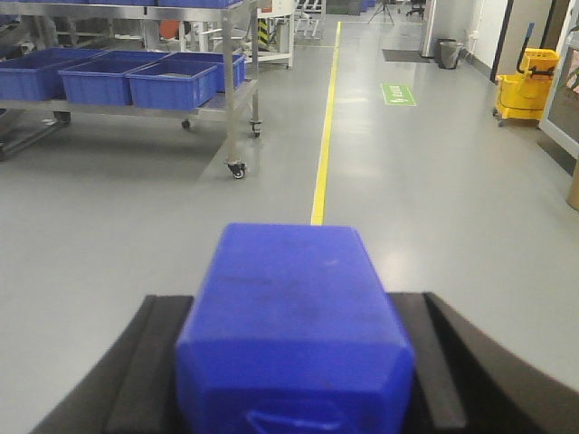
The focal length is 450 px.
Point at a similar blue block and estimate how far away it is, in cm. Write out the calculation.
Pixel: (294, 344)
Endpoints: (182, 329), (403, 329)
Span in the image = 403 - 182 = 221 px
Actual span ≈ 3.8 cm
Depth = focal length * actual span / span in the image = 450 * 3.8 / 221 = 7.7 cm
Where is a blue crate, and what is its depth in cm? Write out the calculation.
Pixel: (156, 89)
Endpoints: (130, 85), (215, 85)
Span in the image = 215 - 130 = 85 px
Actual span ≈ 45.6 cm
Depth = focal length * actual span / span in the image = 450 * 45.6 / 85 = 241.4 cm
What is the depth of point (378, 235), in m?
1.972
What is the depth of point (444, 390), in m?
0.081
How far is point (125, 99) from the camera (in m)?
2.319
